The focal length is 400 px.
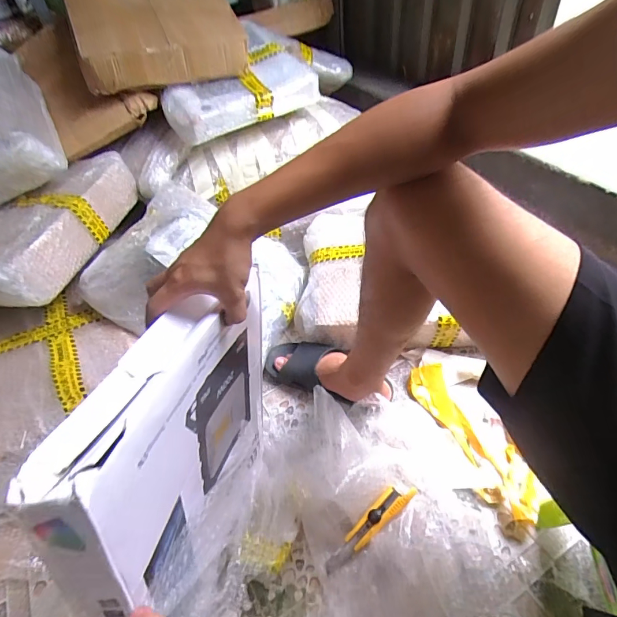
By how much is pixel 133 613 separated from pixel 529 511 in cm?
54.4

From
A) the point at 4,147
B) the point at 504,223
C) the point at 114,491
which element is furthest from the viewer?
the point at 4,147

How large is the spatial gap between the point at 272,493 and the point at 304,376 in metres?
0.217

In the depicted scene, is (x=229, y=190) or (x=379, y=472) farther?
(x=229, y=190)

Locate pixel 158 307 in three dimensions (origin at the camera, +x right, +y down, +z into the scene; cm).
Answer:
(-15.6, -0.1, 41.3)

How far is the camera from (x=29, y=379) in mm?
719

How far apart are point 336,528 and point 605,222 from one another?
2.789 ft

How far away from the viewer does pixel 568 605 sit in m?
0.534

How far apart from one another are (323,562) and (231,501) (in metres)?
0.162

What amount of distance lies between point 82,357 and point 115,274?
0.171m

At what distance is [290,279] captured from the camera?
91.5 centimetres

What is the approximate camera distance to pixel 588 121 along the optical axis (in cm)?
27.4

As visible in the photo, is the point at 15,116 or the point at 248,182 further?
the point at 248,182

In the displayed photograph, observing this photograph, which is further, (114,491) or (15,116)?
(15,116)

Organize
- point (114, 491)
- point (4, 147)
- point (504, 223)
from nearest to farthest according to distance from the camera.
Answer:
point (114, 491) < point (504, 223) < point (4, 147)

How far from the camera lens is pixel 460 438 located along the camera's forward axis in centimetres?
68.9

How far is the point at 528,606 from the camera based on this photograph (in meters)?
0.539

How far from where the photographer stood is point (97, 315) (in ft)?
2.727

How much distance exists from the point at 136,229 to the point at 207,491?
0.604 meters

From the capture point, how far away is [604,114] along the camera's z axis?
26.7 centimetres

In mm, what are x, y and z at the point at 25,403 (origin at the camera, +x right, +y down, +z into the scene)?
(-486, 163, 685)

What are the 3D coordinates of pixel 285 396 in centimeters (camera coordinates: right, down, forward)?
(-4.7, 17.5, 79.7)

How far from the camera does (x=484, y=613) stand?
53.9cm
